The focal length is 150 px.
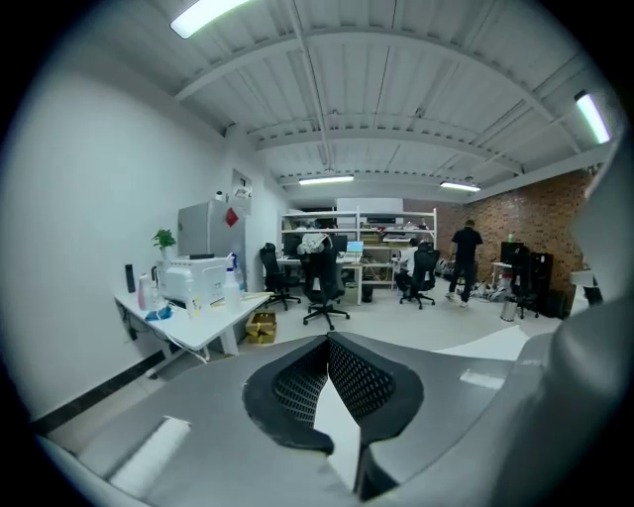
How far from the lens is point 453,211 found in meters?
4.013

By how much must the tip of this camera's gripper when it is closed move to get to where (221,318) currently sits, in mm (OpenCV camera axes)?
(-469, 229, 478)

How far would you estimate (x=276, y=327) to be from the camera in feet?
6.065

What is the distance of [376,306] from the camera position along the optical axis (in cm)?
245.3

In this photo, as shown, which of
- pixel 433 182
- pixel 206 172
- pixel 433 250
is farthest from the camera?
pixel 433 182

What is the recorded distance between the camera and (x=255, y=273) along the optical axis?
2337 millimetres

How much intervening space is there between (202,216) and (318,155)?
8.298 feet

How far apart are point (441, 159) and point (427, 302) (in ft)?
9.635

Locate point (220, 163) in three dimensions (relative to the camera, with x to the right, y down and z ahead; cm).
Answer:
(-137.4, -129.2, 161.1)

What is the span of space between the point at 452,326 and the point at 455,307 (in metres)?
0.765

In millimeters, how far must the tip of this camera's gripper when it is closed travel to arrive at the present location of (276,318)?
2241

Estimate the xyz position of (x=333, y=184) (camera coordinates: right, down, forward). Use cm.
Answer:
(34.7, -201.3, 382.8)

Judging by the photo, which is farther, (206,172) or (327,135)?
(327,135)

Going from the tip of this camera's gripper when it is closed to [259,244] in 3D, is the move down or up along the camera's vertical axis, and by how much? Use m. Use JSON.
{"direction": "up", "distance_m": 0.292}

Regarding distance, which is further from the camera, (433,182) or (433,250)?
(433,182)

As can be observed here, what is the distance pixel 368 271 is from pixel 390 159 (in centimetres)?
260.6

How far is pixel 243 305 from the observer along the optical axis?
752 millimetres

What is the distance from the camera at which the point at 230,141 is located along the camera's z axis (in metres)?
1.580

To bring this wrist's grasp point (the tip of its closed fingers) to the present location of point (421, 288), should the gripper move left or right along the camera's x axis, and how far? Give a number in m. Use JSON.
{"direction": "right", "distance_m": 1.717}

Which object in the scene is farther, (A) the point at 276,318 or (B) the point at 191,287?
(A) the point at 276,318

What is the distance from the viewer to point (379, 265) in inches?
129.81

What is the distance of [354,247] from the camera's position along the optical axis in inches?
115.91

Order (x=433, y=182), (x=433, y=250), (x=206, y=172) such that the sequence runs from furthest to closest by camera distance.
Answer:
(x=433, y=182) → (x=433, y=250) → (x=206, y=172)

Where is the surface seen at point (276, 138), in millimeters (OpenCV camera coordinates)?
(-727, -1991, 2022)

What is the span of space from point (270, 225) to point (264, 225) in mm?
334

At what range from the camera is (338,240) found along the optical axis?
308.8 cm

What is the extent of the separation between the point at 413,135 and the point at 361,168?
5.104 feet
